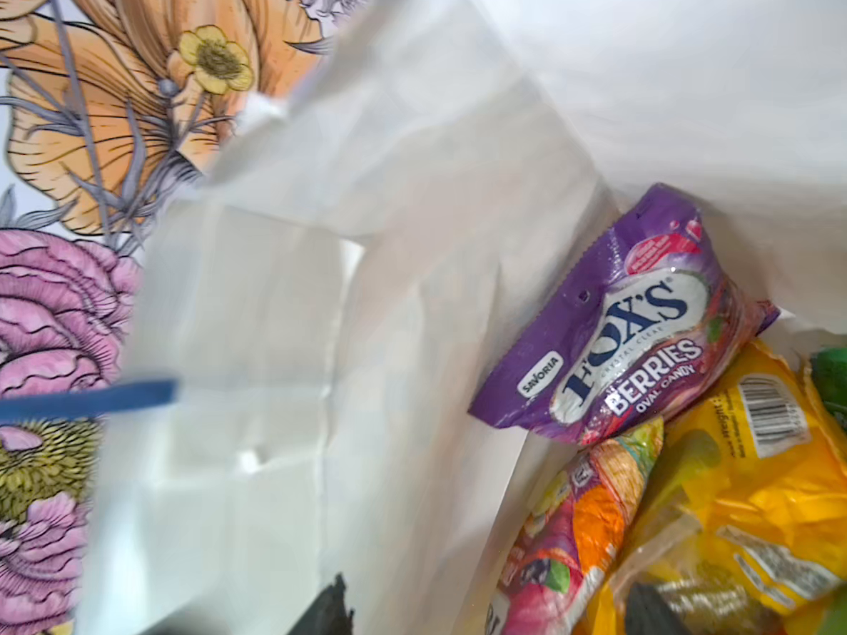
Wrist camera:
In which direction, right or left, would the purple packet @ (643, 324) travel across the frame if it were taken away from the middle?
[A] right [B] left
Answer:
[A]
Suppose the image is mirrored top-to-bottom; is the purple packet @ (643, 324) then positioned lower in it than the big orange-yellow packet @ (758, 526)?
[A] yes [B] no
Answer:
[A]
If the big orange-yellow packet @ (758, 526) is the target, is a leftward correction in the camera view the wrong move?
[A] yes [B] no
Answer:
[A]
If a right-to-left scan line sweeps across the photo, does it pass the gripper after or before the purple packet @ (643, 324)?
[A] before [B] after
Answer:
[B]
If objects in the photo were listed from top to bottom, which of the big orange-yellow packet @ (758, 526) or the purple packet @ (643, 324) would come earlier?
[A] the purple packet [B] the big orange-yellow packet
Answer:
[A]
